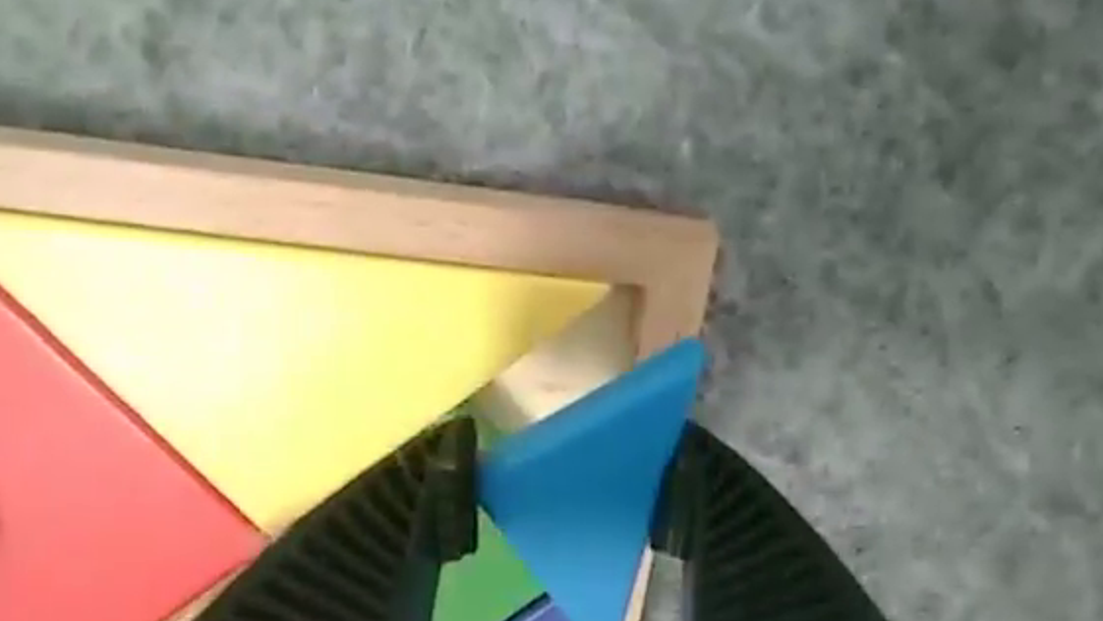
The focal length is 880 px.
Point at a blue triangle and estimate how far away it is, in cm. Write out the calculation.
Pixel: (584, 488)
Opposite edges: (489, 450), (656, 503)
Span in pixels = sqrt((656 - 489)^2 + (503 - 450)^2) = 175 px
True span ≈ 2.4 cm
Depth = focal length * true span / span in pixels = 880 * 2.4 / 175 = 12.1 cm
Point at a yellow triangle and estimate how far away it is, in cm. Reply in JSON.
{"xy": [282, 348], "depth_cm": 13.3}
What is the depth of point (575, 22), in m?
0.124
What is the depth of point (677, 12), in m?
0.124
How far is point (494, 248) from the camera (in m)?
0.128
